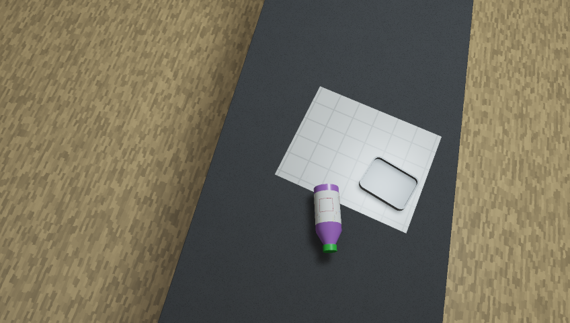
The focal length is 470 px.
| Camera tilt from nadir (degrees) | 24 degrees |
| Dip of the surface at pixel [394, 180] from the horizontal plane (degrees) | 0 degrees |
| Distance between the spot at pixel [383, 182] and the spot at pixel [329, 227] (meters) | 0.193 m |
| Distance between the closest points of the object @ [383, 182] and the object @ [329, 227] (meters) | 0.058 m |
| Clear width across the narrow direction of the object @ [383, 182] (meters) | 0.086 m |
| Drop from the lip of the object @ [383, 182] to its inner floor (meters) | 0.009 m |
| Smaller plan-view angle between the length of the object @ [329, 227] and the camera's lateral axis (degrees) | 89 degrees |
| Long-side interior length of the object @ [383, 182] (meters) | 0.113 m |
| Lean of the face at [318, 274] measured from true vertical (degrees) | 90 degrees |
